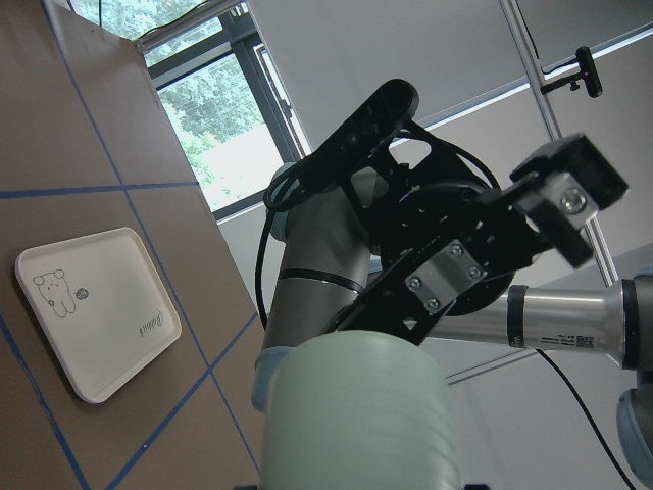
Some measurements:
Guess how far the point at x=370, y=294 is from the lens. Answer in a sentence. The depth is 0.229 m.
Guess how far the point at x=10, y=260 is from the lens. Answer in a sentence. The depth is 0.590 m.
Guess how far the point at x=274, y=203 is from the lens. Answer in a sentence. The depth is 0.363 m.
